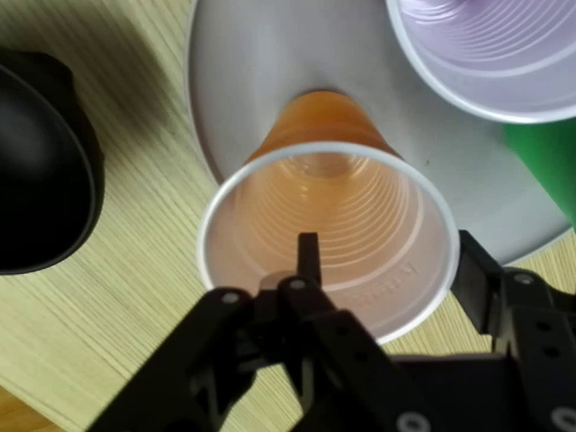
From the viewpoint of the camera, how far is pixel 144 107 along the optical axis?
251mm

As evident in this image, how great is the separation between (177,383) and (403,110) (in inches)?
8.09

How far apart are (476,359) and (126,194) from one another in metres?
0.24

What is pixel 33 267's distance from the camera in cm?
23.4

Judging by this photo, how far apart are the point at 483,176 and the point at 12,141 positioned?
0.28 m

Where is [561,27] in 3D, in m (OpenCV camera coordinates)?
(0.097, -0.067, 0.151)

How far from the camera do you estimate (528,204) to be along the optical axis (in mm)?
277

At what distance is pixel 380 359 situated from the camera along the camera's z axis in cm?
8.4

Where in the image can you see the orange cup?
[324,120]

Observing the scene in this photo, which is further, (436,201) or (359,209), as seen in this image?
(359,209)

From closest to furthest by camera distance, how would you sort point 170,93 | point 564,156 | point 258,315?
point 258,315 → point 564,156 → point 170,93

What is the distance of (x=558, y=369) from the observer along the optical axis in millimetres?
79

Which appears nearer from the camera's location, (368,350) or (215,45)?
(368,350)

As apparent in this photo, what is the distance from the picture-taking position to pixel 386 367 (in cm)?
8.1

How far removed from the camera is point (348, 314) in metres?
0.10

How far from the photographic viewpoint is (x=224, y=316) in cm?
11.0

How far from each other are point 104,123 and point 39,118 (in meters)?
0.03

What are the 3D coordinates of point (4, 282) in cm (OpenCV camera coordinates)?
(-20.2, 4.8, 32.1)
